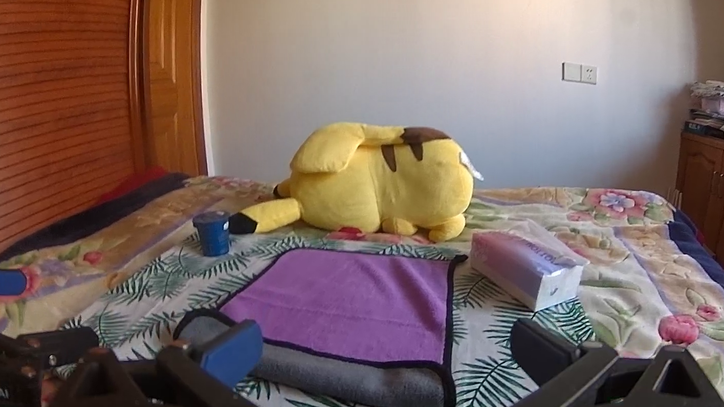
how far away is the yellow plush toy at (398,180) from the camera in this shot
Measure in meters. 0.724 m
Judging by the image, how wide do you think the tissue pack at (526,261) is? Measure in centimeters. 9.7 cm
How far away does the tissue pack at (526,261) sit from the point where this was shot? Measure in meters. 0.455 m
